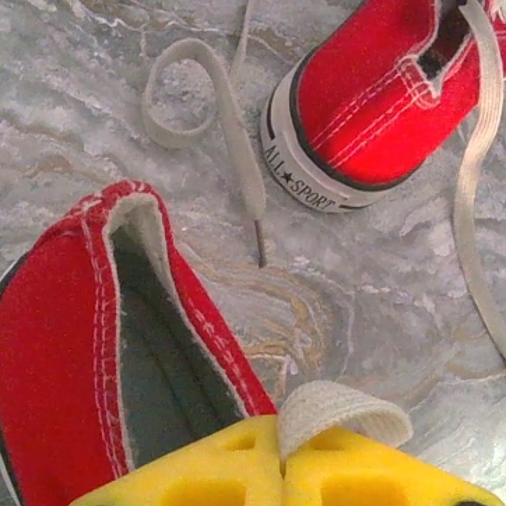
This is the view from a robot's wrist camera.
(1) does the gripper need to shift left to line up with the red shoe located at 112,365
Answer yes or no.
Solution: Yes.
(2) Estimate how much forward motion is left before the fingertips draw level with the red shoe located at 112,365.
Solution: 2.3 centimetres.
